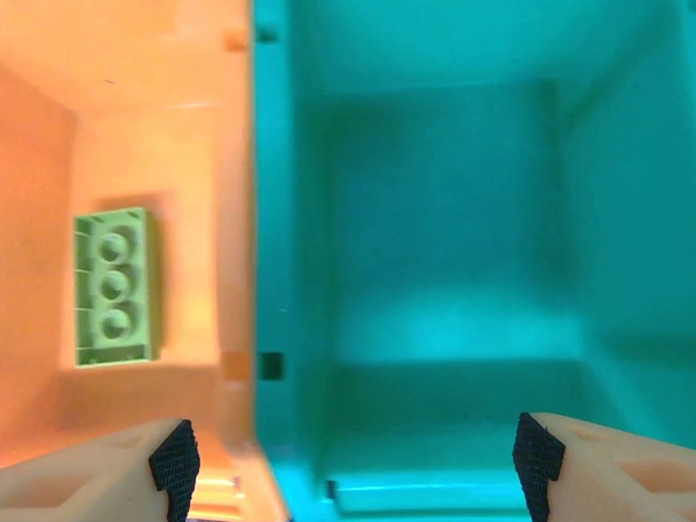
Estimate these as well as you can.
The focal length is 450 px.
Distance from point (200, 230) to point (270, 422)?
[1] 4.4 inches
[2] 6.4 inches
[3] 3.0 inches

1

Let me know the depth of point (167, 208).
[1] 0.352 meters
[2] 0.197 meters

2

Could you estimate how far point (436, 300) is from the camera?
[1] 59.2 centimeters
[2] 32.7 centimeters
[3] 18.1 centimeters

3

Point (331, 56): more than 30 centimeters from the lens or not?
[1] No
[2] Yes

1

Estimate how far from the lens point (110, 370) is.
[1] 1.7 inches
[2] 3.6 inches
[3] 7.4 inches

3

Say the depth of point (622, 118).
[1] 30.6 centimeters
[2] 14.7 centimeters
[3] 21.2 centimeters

2

